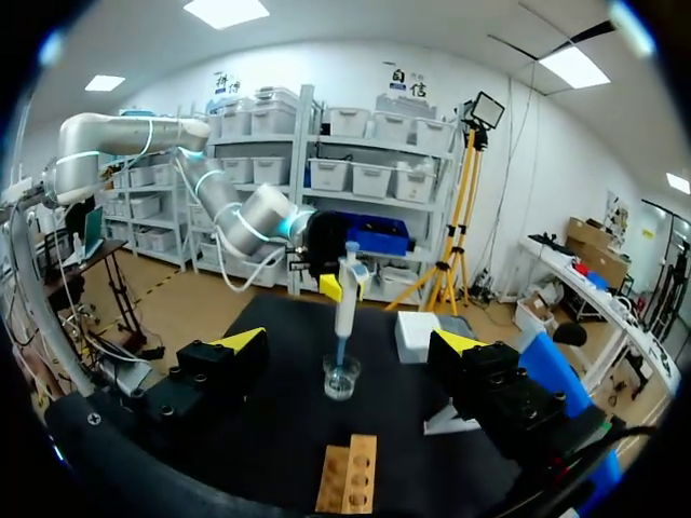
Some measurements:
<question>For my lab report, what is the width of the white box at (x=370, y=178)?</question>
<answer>I'd say 24.3 centimeters.</answer>
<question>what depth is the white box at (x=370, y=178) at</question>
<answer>That's 153.5 centimeters.</answer>
